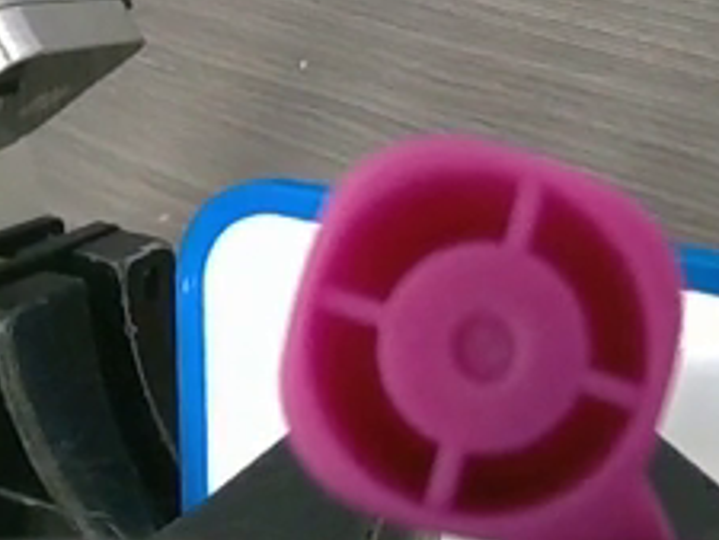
The physical width of the pink marker at (484, 333) comes out to 2 cm.
The depth of the pink marker at (484, 333) is 7 cm.
